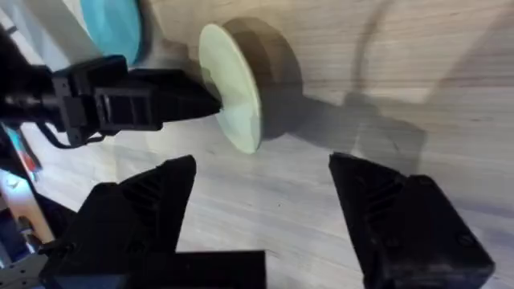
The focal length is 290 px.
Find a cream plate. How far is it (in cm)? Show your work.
Location: (231, 84)
Edges: (210, 24), (254, 152)
Size in pixels = sqrt((254 - 210)^2 + (152 - 24)^2) = 135 px
Physical size ≈ 10.9 cm
Depth = focal length * physical size / size in pixels = 290 * 10.9 / 135 = 23.4 cm
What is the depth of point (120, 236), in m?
0.113
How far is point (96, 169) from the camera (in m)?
0.565
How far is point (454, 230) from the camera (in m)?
0.110
